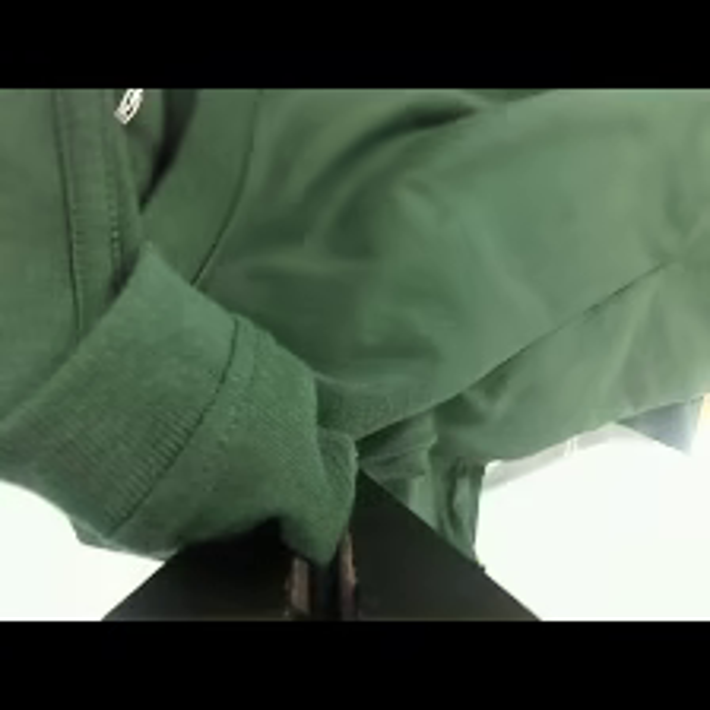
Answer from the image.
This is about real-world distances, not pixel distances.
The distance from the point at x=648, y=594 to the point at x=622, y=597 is 0.9 in.
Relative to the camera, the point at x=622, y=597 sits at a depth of 14.4 in.
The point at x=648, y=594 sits 15.0 in from the camera.
